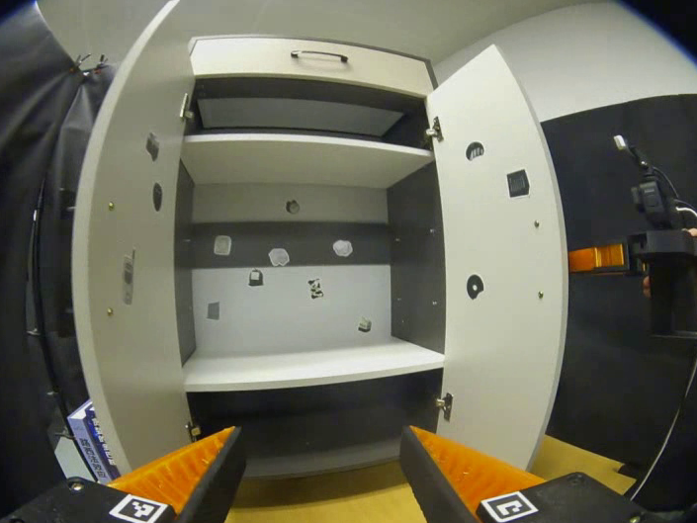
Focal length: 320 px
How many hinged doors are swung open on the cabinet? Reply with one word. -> Two
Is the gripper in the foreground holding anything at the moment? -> No, its orange-tipped fingers are open and there is nothing between them.
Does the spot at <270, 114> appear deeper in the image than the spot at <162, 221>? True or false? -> true
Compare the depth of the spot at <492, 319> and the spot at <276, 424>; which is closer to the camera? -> the spot at <492, 319>
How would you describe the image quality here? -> Slightly soft, with wide-angle distortion and dark corners.
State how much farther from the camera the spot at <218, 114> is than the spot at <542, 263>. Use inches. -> approx. 10.9 inches
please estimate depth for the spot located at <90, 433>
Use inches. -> approx. 13.3 inches
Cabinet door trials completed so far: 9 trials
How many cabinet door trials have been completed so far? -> So far, 9 trials have been completed.
